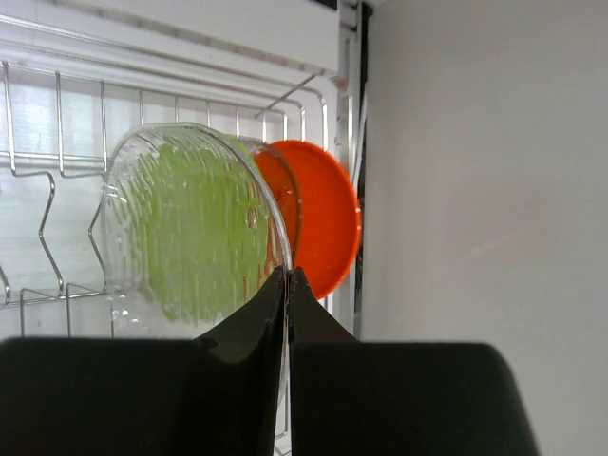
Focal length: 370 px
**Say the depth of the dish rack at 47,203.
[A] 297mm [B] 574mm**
A

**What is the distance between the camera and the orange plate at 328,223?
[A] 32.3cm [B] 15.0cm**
A

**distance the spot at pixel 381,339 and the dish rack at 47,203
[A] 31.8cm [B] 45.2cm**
B

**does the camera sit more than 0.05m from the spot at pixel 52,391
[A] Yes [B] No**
B

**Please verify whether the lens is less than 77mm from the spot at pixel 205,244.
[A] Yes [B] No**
B

